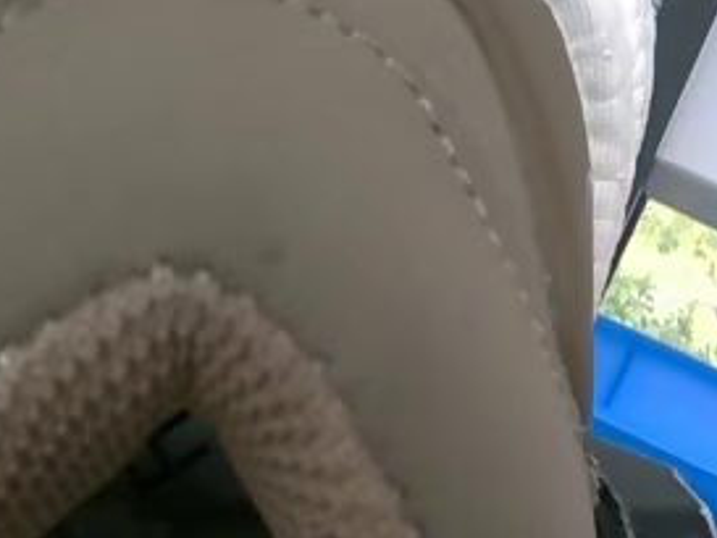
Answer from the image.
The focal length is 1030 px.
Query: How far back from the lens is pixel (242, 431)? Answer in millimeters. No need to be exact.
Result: 57mm.
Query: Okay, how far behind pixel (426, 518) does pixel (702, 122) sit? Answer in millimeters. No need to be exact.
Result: 545mm.
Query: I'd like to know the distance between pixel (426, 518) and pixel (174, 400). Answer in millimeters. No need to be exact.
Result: 16mm.
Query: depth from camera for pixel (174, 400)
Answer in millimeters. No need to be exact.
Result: 57mm.
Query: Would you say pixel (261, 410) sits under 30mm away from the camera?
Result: No.
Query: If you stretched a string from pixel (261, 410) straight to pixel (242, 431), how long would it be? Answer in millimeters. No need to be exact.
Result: 2mm.
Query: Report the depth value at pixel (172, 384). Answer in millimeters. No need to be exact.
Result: 57mm.
